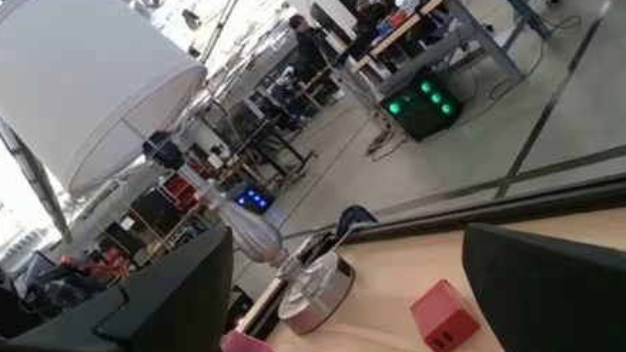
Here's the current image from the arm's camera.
Input: Measure the width of the red block at pixel (447, 324) from the image.
Output: Around 46 millimeters, I'd say.
Input: camera to the red block at pixel (447, 324) distance pls
Output: Its depth is about 393 millimeters.
